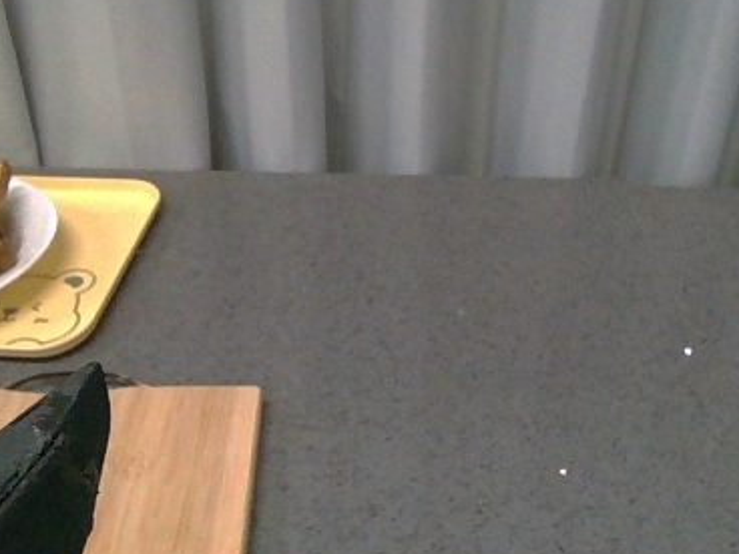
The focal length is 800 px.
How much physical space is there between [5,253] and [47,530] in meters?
0.523

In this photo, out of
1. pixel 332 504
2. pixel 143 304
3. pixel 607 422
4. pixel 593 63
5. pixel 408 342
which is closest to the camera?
pixel 332 504

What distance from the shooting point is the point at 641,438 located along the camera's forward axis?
0.480 metres

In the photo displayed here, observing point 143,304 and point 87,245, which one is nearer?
point 143,304

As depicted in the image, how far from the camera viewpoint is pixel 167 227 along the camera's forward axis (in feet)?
2.215

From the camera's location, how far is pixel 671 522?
1.416ft

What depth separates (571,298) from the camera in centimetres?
59.3

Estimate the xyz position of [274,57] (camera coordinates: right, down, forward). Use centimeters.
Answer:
(-8.4, -19.4, 69.1)

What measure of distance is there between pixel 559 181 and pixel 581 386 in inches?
11.18

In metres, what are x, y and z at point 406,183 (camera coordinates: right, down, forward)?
(0.034, -0.088, 0.743)

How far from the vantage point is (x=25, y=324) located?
560mm

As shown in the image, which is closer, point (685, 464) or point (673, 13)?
point (685, 464)

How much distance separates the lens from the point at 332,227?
2.219ft

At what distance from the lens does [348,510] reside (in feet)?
1.426

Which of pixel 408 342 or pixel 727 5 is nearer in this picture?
pixel 408 342

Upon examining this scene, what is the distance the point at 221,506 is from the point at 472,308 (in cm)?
24.2

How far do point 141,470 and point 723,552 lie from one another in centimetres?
30.4

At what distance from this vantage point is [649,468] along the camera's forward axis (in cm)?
46.2

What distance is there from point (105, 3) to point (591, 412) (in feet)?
1.630

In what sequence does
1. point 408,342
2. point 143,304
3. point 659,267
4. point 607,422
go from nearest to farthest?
point 607,422, point 408,342, point 143,304, point 659,267

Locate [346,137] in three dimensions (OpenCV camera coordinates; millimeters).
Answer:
(-23, -137, 775)

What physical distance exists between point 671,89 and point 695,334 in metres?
0.272

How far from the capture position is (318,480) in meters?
0.451
